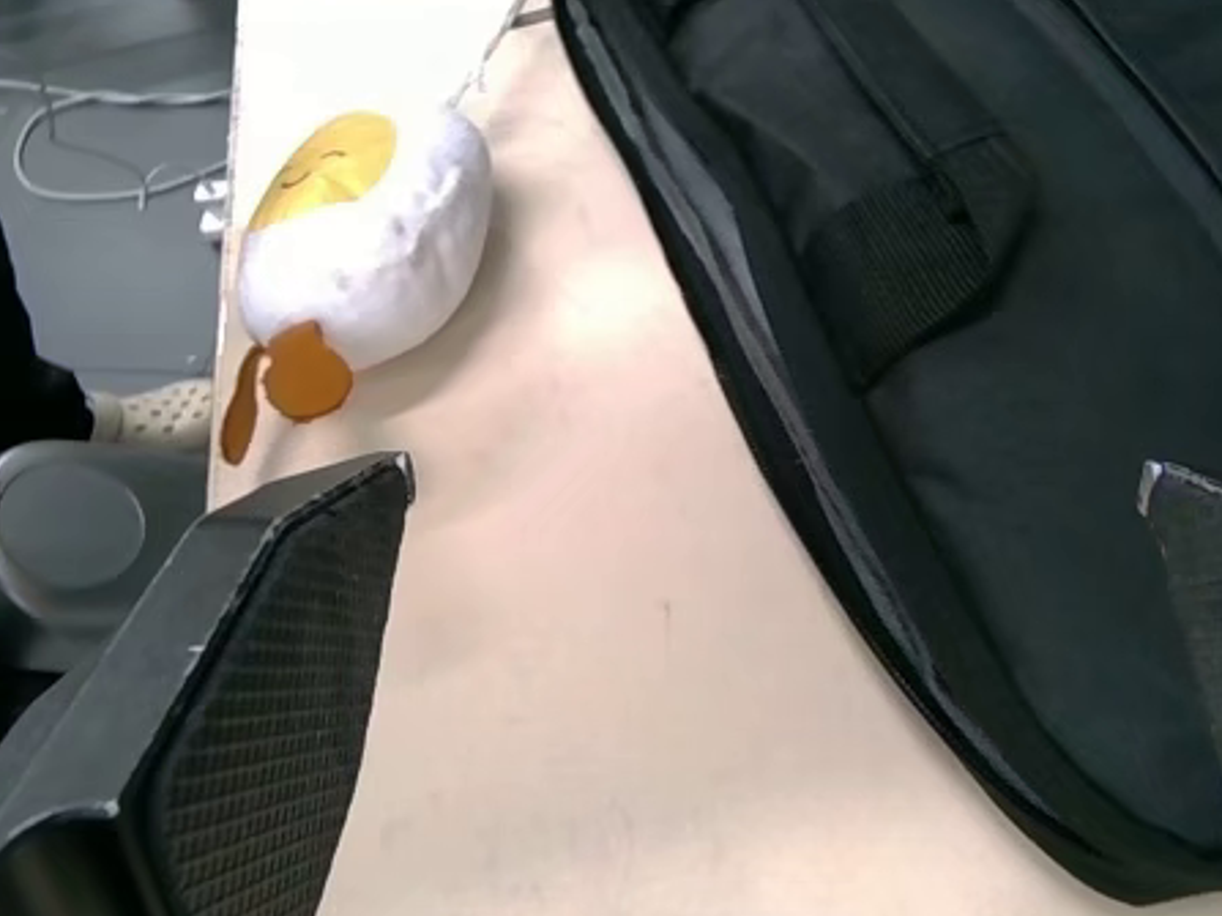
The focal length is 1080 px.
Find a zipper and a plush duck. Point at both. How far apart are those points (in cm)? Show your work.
Zipper: at (1042, 1), depth ≈ 27.1 cm
Plush duck: at (367, 228), depth ≈ 26.4 cm
Offset across the image ≈ 17.9 cm
Depth offset = 27.1 − 26.4 = 0.7 cm
Distance = √(offset across the image² + depth offset²) = √(17.9² + 0.7²) = 17.9 cm
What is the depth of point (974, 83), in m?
0.253
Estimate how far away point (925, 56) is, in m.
0.262
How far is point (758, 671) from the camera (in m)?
0.218
